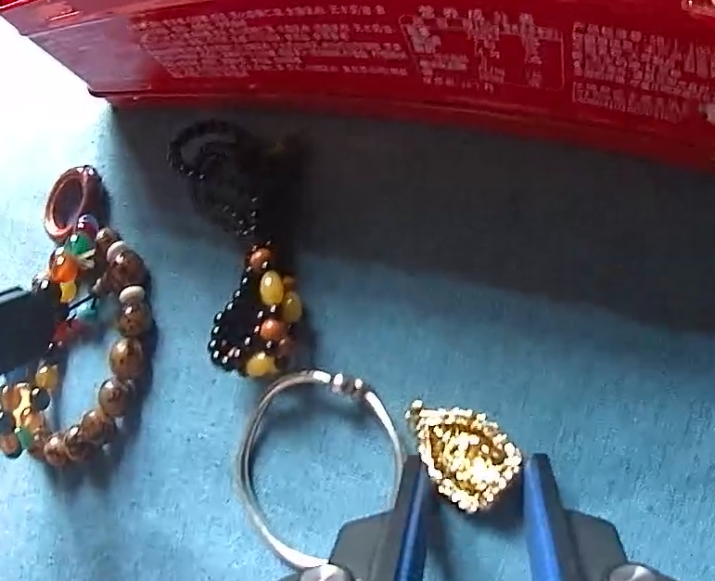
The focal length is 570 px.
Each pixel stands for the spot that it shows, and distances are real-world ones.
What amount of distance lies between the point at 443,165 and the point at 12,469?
18.8 centimetres

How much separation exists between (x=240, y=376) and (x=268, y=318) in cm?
2.8

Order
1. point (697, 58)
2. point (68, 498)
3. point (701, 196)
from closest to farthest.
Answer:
1. point (697, 58)
2. point (701, 196)
3. point (68, 498)

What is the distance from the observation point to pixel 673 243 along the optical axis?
12.1 centimetres

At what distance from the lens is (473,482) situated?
0.386ft

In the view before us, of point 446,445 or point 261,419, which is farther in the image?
point 261,419

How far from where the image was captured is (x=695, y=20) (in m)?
0.079

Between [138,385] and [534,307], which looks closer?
[534,307]

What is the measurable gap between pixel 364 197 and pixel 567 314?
0.062 meters

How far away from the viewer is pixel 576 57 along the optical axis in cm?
10.3

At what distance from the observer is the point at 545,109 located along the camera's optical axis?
0.125m

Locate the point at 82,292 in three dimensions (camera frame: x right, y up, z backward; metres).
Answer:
(-0.094, 0.001, -0.179)

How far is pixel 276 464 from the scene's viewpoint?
0.143 m

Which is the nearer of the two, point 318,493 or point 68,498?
point 318,493

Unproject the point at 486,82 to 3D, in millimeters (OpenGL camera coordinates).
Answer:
(28, 49, -124)

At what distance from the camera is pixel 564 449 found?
11.9 centimetres

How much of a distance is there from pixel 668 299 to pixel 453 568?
0.267ft

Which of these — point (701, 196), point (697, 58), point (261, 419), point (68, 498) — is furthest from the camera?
point (68, 498)

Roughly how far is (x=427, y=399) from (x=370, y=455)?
0.065 ft

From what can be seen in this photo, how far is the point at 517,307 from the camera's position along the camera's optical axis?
0.131 meters

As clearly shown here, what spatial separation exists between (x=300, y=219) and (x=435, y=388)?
2.38 inches

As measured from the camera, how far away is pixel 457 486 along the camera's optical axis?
11.9 centimetres

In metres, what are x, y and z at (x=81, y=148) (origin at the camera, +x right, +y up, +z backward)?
(-0.114, 0.057, -0.207)
